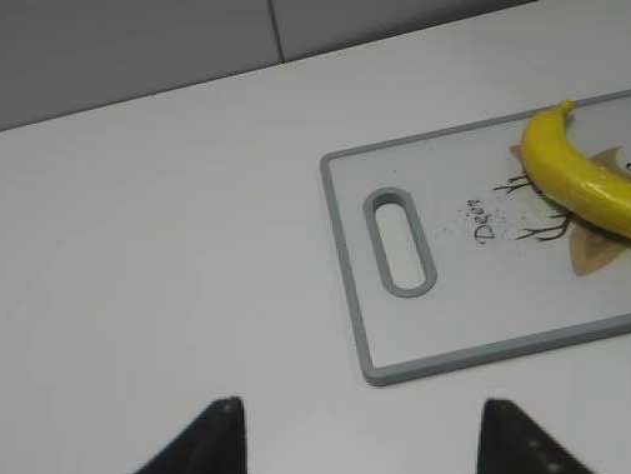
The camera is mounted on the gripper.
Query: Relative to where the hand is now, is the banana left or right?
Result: right
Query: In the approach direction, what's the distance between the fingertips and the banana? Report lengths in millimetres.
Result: 326 mm
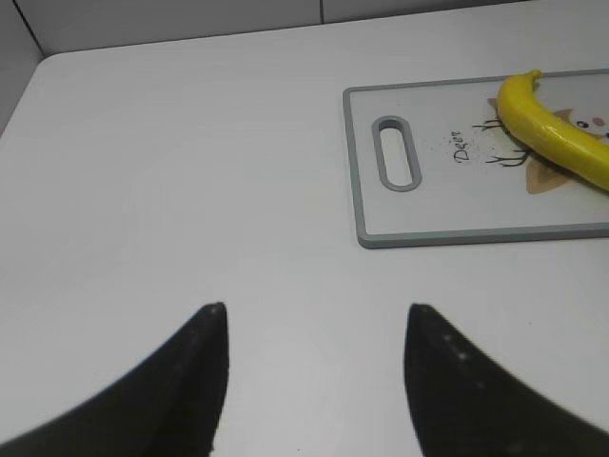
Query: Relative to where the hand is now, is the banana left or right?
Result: right
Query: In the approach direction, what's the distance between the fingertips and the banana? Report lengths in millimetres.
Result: 339 mm
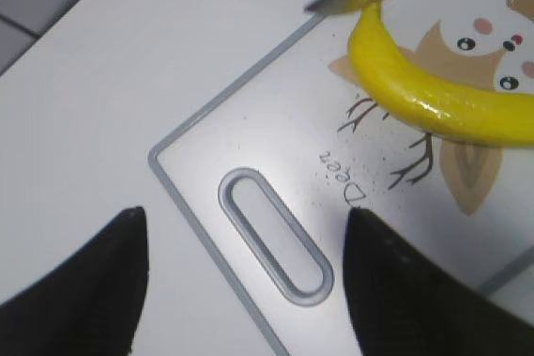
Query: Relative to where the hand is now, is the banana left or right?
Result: right
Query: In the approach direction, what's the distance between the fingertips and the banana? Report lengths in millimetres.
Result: 175 mm
